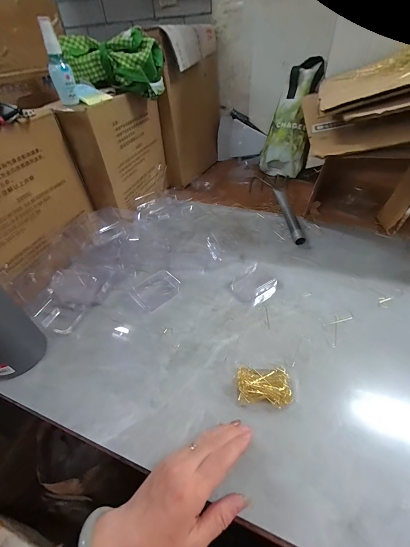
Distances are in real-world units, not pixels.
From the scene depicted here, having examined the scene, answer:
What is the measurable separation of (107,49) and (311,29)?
59.0 centimetres

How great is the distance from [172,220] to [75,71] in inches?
14.76

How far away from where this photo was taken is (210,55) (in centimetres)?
78.2

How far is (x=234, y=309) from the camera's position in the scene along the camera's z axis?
17.83 inches

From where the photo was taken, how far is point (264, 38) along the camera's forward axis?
0.785 meters

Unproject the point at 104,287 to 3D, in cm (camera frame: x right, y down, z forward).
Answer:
(-19.1, 2.7, 48.2)

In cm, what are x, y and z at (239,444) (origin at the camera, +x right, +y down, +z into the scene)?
(3.5, 17.3, 25.6)

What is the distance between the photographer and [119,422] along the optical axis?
329 mm

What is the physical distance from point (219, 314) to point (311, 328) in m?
0.154

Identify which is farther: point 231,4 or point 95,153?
point 231,4

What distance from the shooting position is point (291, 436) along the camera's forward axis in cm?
30.9

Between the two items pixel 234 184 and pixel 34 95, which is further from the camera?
pixel 234 184

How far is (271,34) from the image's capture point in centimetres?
77.4

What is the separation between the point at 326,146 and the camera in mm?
439

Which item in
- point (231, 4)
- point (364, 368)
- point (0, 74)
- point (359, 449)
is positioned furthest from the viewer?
point (231, 4)

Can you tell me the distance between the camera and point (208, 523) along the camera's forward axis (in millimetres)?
229

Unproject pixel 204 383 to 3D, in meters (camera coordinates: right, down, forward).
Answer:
(-0.001, 0.156, 0.360)

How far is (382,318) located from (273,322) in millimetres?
179

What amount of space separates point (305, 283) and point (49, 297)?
18.98 inches

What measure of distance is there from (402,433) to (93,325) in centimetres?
46.3

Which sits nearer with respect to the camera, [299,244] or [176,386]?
[176,386]

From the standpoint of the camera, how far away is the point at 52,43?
0.449 m

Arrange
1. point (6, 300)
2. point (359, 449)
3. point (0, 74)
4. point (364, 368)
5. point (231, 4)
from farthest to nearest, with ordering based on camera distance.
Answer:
1. point (231, 4)
2. point (0, 74)
3. point (6, 300)
4. point (364, 368)
5. point (359, 449)
